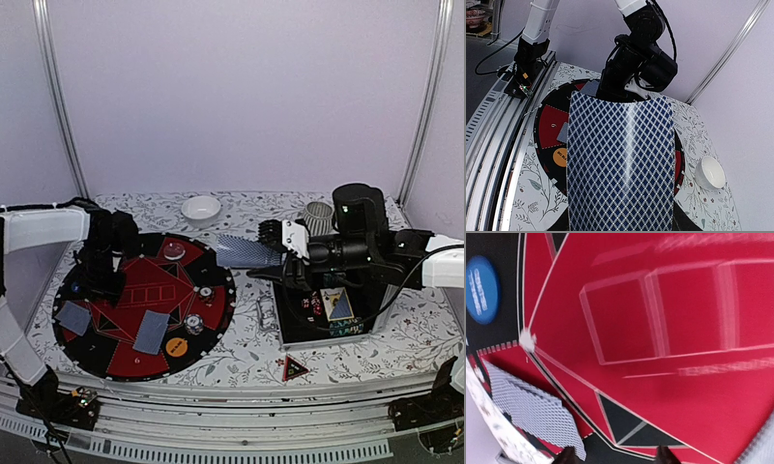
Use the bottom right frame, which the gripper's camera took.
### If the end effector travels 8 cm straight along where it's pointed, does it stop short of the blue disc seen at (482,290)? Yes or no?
no

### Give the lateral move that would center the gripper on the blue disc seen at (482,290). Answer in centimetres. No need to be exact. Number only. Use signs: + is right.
-10

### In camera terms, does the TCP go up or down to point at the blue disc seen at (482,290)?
up

